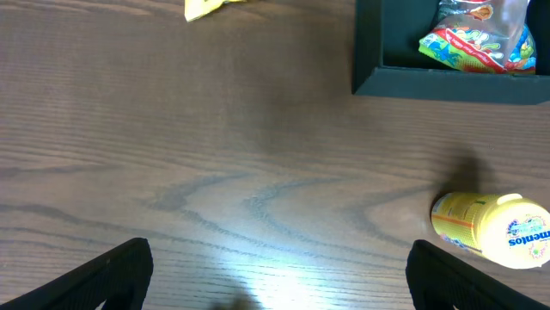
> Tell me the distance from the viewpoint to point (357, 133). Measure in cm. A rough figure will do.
31 centimetres.
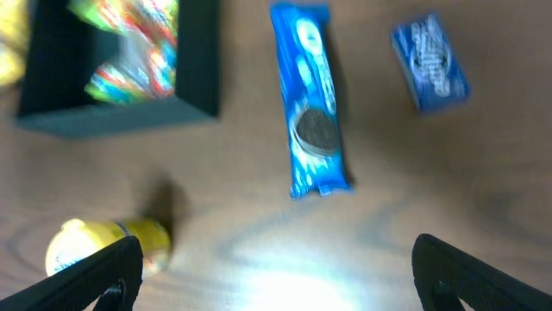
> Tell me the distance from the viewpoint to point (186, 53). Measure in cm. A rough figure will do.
25 centimetres.
